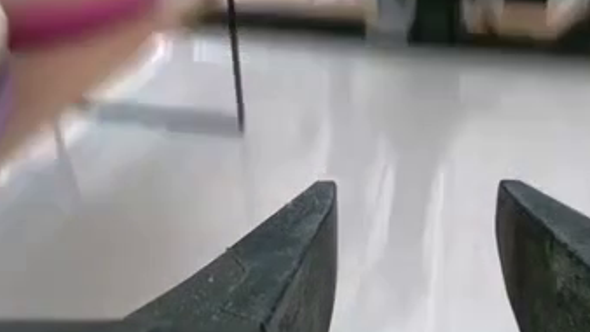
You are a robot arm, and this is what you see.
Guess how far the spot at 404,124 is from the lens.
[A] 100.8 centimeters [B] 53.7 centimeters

B

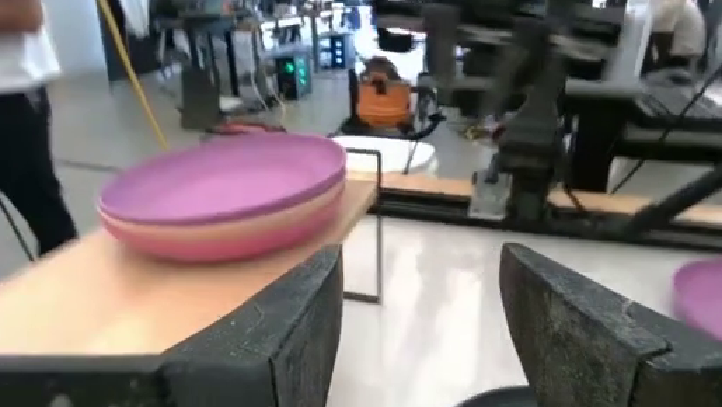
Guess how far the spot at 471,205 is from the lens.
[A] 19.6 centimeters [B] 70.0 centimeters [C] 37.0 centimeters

B

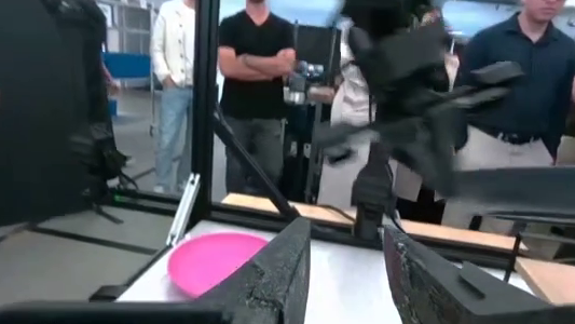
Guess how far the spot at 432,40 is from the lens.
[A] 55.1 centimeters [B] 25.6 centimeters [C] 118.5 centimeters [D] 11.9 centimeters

B

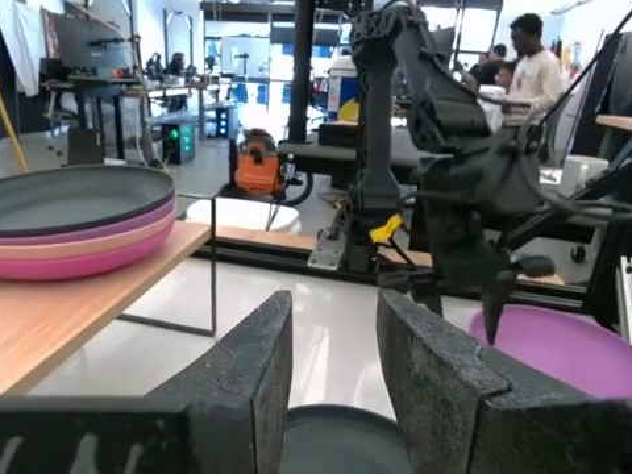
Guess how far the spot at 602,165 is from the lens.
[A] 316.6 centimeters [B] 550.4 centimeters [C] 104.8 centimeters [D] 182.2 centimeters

C

